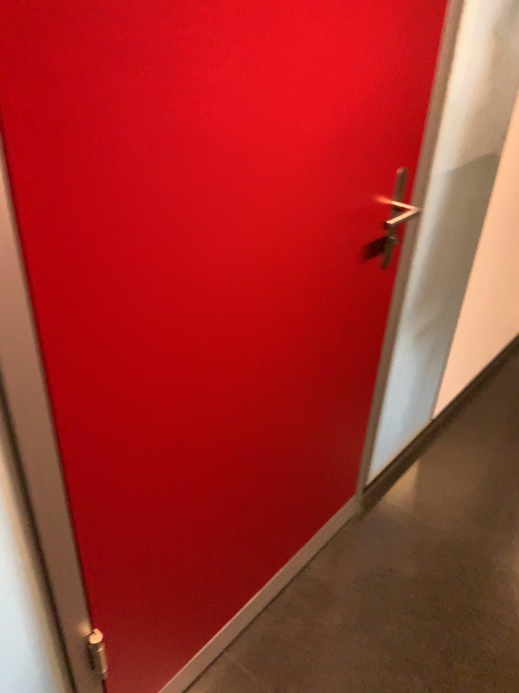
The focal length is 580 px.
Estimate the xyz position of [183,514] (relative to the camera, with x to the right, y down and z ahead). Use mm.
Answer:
(-143, 336, 1112)

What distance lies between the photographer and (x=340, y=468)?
66.1 inches

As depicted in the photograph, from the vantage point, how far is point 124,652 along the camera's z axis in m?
1.13

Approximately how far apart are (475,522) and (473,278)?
0.81 m

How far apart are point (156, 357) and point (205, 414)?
0.66ft

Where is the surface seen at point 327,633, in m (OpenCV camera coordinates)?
(0.18, 0.78, 1.54)

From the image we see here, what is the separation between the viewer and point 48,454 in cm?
78

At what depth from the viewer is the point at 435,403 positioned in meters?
2.27

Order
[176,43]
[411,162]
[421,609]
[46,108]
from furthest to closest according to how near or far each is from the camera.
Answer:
1. [421,609]
2. [411,162]
3. [176,43]
4. [46,108]

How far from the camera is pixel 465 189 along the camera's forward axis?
1629 mm

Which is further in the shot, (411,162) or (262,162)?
(411,162)

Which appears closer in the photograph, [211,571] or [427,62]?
[427,62]

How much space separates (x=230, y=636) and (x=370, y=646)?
0.37 m

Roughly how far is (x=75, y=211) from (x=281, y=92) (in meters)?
0.38

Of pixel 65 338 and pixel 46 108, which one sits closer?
pixel 46 108

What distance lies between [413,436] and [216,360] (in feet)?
4.60

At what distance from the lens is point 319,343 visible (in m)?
1.27

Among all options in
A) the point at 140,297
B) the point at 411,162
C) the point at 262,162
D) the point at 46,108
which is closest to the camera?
the point at 46,108

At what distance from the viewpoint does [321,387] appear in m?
1.37

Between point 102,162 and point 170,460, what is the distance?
0.54 metres

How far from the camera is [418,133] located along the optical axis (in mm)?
1241

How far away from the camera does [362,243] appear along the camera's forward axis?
125 centimetres

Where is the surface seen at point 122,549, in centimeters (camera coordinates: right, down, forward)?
(-24, 36, 100)
